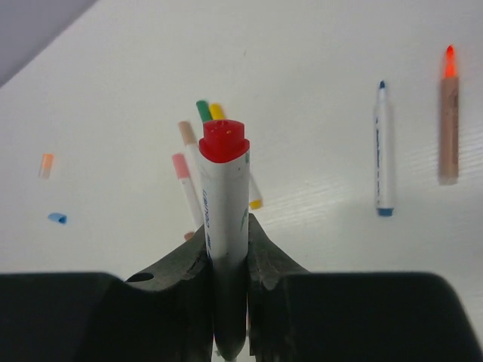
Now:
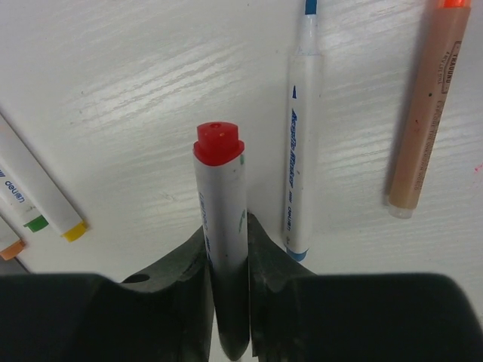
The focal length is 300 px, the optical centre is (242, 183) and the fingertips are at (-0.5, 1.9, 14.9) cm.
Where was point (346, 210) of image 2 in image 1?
[415, 185]
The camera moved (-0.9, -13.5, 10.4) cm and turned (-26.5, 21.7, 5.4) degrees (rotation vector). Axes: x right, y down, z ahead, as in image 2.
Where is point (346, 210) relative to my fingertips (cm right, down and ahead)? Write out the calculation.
In image 1: (415, 185)
Lens distortion: small
With the camera's turn undone = (415, 185) rotated by (26.5, -21.7, -5.4) degrees = (288, 33)
Parallax in y = 33 - 210 = -177 px
Pixels from centre = 33 - 183 = -150 px
Depth = (focal length * move down - pixels from centre * move ahead) / parallax = (300 * (-13.5) - (-150) * 10.4) / (-177) = (-4050 - (-1560)) / (-177) = -2490 / (-177) = 14.1 cm
Right of the camera = (x - centre x) * depth / focal length = (346 - 242) * 14.1 / 300 = 4.9 cm
Down from the camera = (y - centre y) * depth / focal length = (210 - 183) * 14.1 / 300 = 1.3 cm
From the fingertips = (right, down, depth) - fingertips = (4.9, 1.3, 14.1) - (-0.5, 1.9, 14.9) = (5.4, -0.6, -0.8) cm
Would closing now pinch that exact spot? no
